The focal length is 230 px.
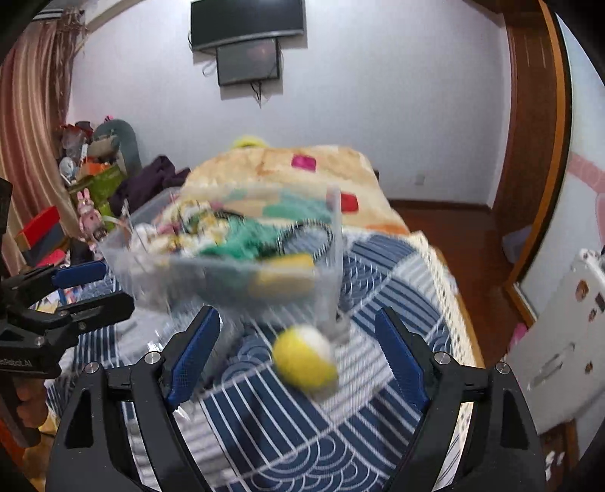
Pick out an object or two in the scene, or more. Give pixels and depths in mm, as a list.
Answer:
- yellow sponge block [284,273]: 157 mm
- small yellow fuzzy ball [302,359]: 135 mm

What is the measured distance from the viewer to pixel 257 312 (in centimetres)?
19.4

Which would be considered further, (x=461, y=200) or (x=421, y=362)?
(x=461, y=200)

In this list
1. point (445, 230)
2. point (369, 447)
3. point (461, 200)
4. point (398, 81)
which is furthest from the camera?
point (461, 200)

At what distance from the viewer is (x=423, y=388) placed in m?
0.06

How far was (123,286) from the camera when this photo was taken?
8.85 inches

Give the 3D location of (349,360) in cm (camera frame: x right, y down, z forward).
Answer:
(4.4, 8.9, 17.4)

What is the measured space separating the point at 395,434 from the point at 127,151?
1944 mm

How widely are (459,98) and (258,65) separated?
4.774ft

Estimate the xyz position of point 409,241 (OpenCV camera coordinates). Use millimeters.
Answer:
(169, -16, 319)

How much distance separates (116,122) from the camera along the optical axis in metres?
1.17

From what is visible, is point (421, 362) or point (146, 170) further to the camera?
point (146, 170)

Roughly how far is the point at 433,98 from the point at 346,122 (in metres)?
0.70

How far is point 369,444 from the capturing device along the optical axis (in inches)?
4.50

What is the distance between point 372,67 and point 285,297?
162.2 centimetres

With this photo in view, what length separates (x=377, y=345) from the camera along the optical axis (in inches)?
7.10

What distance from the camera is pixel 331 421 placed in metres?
0.13

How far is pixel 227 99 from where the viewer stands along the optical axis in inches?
49.52
